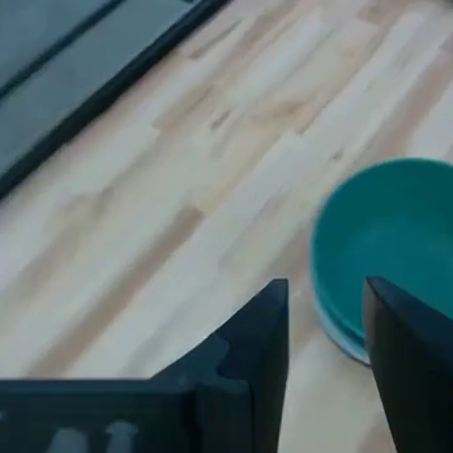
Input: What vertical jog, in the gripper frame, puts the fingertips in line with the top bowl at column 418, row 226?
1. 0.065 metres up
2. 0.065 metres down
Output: 2
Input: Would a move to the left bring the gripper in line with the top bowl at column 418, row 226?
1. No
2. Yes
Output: 1
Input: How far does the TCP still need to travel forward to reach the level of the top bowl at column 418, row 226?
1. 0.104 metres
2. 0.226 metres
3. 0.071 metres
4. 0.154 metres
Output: 2
